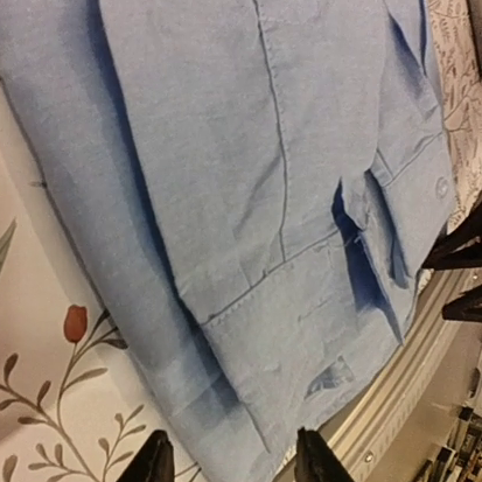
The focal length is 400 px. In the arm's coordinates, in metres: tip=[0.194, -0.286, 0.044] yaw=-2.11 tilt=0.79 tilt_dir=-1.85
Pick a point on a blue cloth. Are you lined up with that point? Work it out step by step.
Blue cloth: pixel (249, 174)
Going straight down, the gripper lands at: (154, 387)
Offset right in the image ≈ 0.031 m
Offset up in the image ≈ 0.064 m
Image right, in the arm's axes = (cos(yaw), sin(yaw)) = (cos(-2.11), sin(-2.11)) = (-0.513, -0.858)
Image up, in the arm's axes = (-sin(yaw), cos(yaw)) = (0.858, -0.513)
Move = offset right × image right + offset up × image up = 0.031 × (-0.513, -0.858) + 0.064 × (0.858, -0.513) = (0.039, -0.059) m
New position = tip + move = (0.194, -0.286) + (0.039, -0.059) = (0.233, -0.345) m
Distance to move = √(0.039² + (-0.059)²) = 0.071 m
Lined up (within 0.02 m)? 0.071 ≥ 0.02, so no
